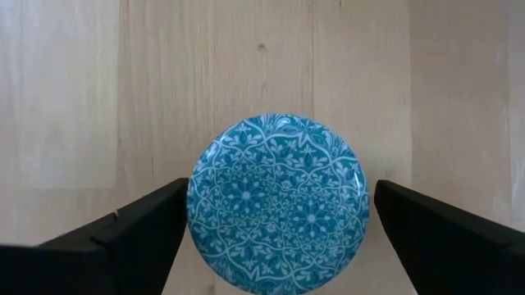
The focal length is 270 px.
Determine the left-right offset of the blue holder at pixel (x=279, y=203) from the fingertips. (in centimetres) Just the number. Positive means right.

-0.5

